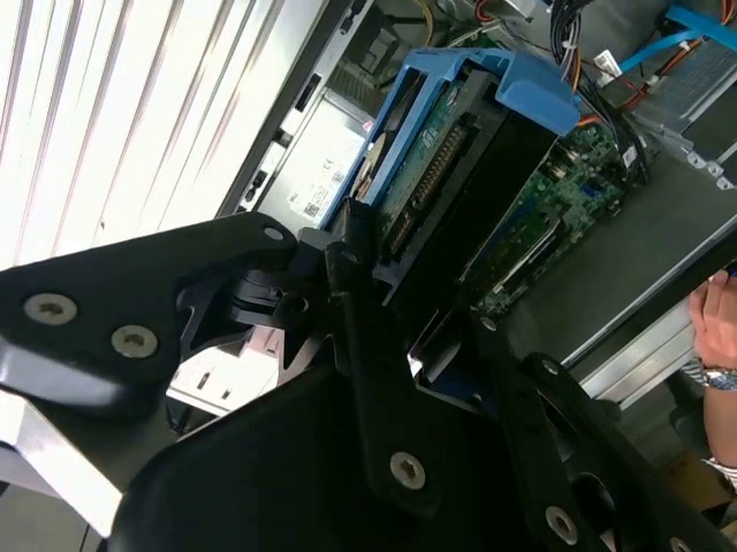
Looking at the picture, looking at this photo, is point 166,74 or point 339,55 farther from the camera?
point 166,74

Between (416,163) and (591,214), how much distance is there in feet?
1.441

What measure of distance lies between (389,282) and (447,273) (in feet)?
0.053

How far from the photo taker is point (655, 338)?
62.8cm

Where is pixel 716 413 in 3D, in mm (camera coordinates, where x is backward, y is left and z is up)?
(-675, -524, -209)

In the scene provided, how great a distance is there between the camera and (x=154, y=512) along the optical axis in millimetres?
52

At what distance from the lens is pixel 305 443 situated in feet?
0.225

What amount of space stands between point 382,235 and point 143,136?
0.453 metres

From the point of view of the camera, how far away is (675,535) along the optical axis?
0.079m

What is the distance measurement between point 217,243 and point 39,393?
1.73 inches

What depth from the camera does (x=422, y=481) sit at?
0.064 metres

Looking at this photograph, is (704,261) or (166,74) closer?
(704,261)

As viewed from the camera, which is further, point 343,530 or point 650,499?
point 650,499

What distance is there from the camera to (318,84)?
0.300m

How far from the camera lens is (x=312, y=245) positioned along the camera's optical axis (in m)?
0.118

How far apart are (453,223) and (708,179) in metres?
0.399

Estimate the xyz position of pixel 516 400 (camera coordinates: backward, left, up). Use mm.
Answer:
(-91, -30, -25)

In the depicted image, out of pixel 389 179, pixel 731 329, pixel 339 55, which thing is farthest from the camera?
pixel 731 329

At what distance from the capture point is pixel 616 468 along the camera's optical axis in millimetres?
93

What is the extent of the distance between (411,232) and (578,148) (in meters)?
0.419

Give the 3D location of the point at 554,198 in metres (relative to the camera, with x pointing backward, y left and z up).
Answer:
(-0.500, -0.207, 0.083)

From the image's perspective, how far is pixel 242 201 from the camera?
0.345 meters

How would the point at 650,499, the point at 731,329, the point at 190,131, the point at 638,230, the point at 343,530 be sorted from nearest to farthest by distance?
1. the point at 343,530
2. the point at 650,499
3. the point at 638,230
4. the point at 190,131
5. the point at 731,329
